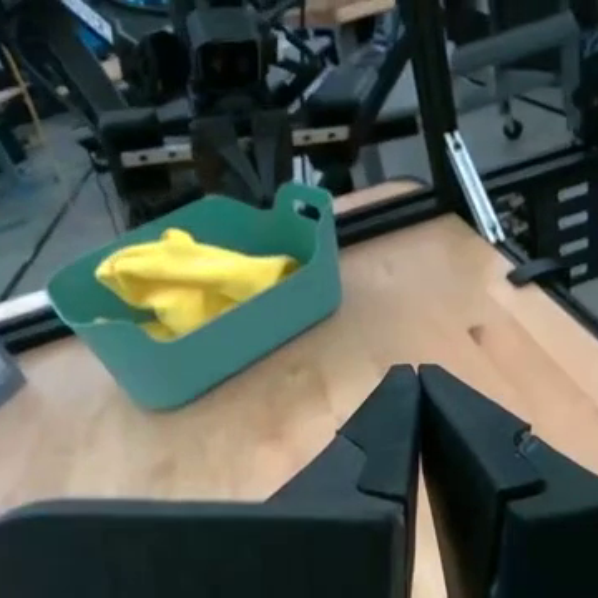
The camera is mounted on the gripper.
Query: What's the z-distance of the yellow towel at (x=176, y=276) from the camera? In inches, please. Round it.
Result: Around 21 in
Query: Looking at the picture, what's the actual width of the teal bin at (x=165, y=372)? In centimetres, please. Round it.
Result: Around 25 cm
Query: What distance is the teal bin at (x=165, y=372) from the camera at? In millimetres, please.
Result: Around 488 mm
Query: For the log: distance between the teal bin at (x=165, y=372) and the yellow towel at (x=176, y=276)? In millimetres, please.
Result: Around 97 mm
